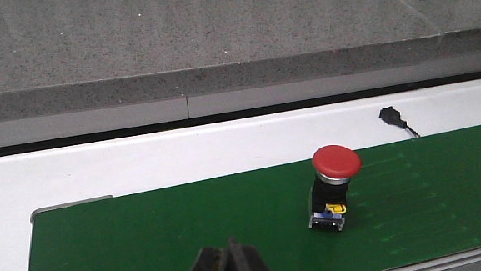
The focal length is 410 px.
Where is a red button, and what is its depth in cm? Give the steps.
Position in the image: (336, 161)
Edges: (313, 161), (361, 161)
Size in the image = 361 - 313 = 48 px
Real size ≈ 3.7 cm
Distance = focal length · real size / size in the image = 410 · 3.7 / 48 = 31.6 cm
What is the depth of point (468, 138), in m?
0.46
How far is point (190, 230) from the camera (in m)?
0.38
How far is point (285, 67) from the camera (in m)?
0.56
